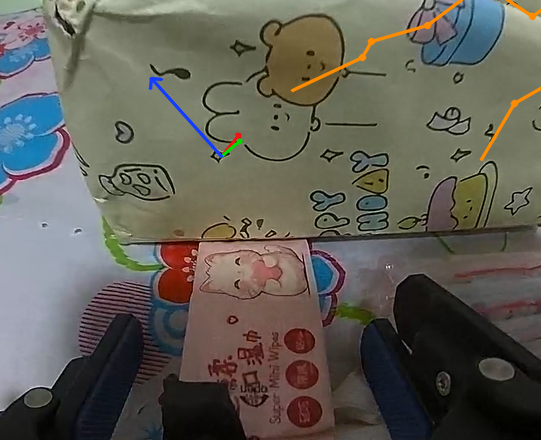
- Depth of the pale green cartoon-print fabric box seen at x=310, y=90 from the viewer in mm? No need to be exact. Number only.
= 92
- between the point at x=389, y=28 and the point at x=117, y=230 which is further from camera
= point at x=117, y=230
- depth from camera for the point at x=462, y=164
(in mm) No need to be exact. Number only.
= 119
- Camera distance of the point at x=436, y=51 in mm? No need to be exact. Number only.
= 85
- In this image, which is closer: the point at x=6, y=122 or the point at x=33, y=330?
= point at x=33, y=330
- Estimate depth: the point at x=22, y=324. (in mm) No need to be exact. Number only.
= 117
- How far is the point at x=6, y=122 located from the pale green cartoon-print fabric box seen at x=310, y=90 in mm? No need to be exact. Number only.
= 193
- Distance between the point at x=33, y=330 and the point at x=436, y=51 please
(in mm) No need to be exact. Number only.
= 151
